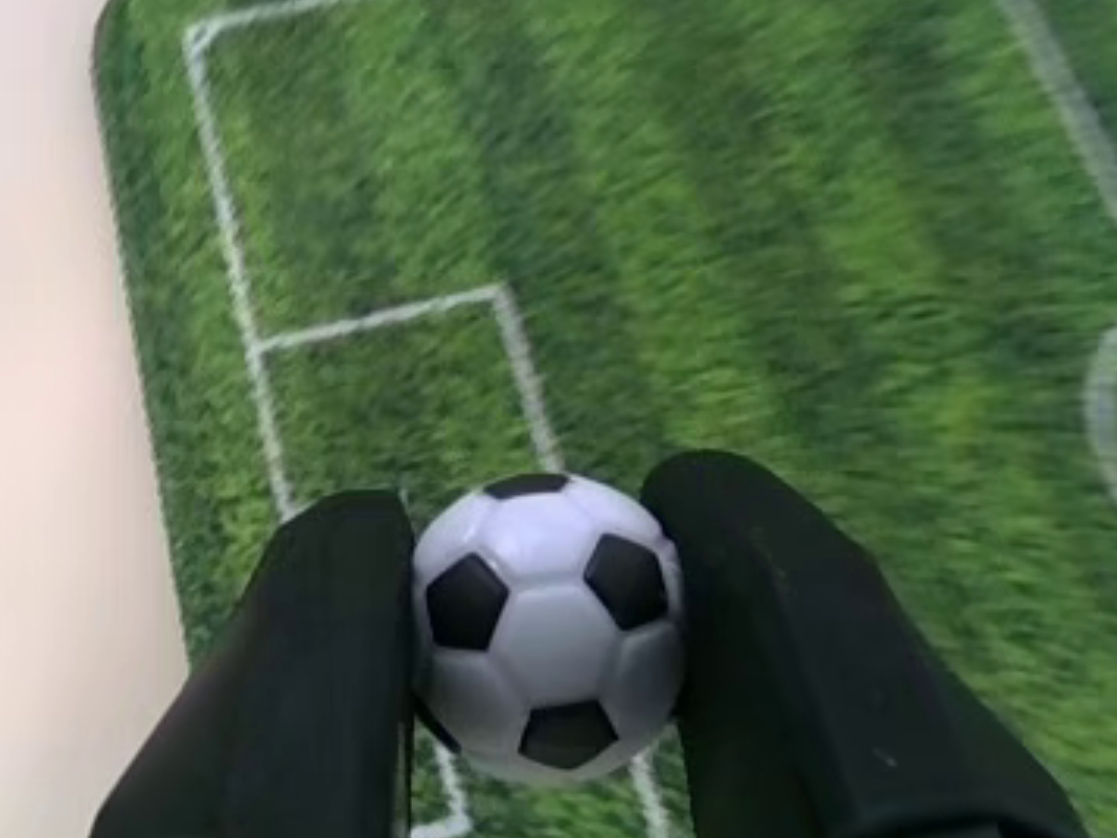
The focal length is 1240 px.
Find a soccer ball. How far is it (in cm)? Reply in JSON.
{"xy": [547, 585], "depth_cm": 8.4}
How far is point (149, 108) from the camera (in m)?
0.162
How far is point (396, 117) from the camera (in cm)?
16.3
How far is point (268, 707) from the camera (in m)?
0.067
